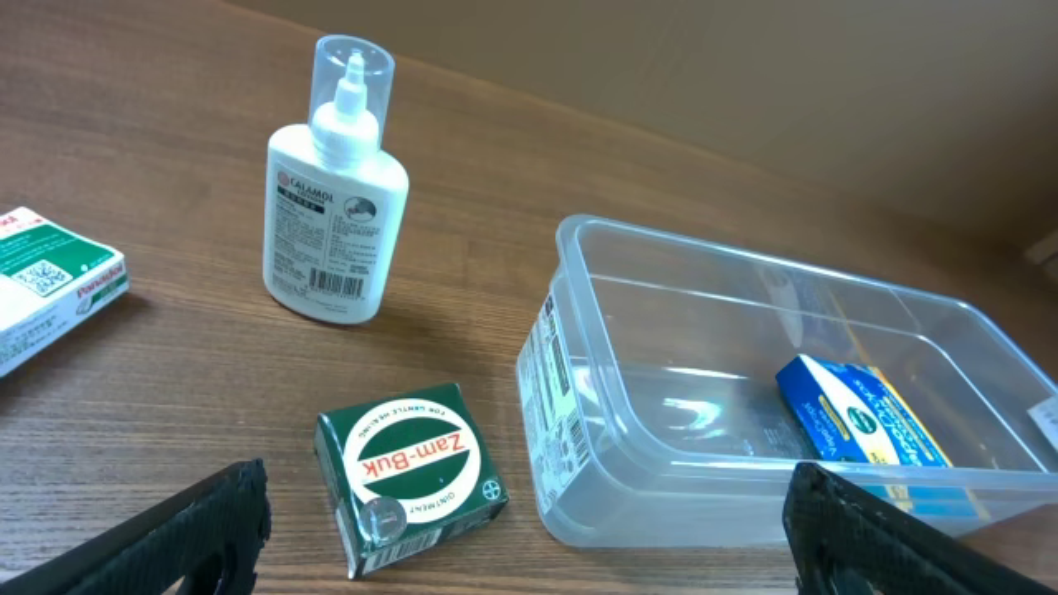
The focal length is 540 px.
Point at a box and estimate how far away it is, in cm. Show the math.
Position in the image: (417, 490)
Endpoints: (329, 498), (487, 455)
Apparent size = sqrt((487 - 329)**2 + (498 - 455)**2) = 164 px
Actual size ~ 6.5 cm
Distance from the camera = focal length * actual size / apparent size = 540 * 6.5 / 164 = 21.4 cm
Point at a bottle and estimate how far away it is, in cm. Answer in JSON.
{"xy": [336, 182], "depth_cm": 22.5}
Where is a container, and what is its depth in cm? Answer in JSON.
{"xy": [681, 316], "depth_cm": 31.9}
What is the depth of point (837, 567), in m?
0.081
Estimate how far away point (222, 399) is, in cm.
23.5
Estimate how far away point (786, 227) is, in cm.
58.7
